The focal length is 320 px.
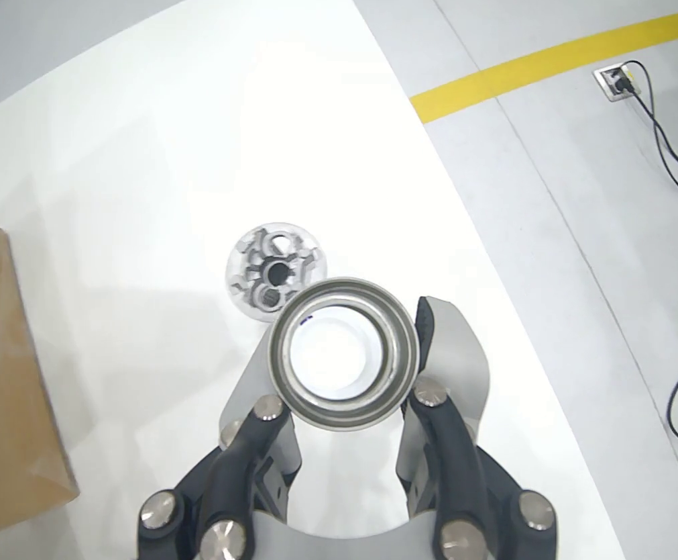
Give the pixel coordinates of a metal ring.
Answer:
(343, 414)

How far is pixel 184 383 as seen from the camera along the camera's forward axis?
233mm

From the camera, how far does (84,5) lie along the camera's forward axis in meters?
1.253

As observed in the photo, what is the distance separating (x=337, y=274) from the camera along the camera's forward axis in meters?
0.236

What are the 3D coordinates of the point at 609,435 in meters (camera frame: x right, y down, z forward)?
(0.637, 0.366, 0.669)

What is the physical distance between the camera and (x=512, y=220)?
0.851 meters

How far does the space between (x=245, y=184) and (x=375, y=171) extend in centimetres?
10.1

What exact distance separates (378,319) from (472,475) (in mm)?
46

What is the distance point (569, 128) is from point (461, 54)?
0.404m

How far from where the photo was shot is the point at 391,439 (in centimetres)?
20.8

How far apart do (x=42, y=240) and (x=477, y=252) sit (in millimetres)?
343

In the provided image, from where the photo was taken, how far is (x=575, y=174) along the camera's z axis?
86.2cm

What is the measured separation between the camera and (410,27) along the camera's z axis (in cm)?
106.6

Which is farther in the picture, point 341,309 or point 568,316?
point 568,316

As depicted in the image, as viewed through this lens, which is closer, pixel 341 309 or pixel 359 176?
pixel 341 309

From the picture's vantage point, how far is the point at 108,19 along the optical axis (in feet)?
3.993

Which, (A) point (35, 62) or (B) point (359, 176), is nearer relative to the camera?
(B) point (359, 176)

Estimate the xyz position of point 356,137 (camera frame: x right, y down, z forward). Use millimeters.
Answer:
(13, -107, 258)
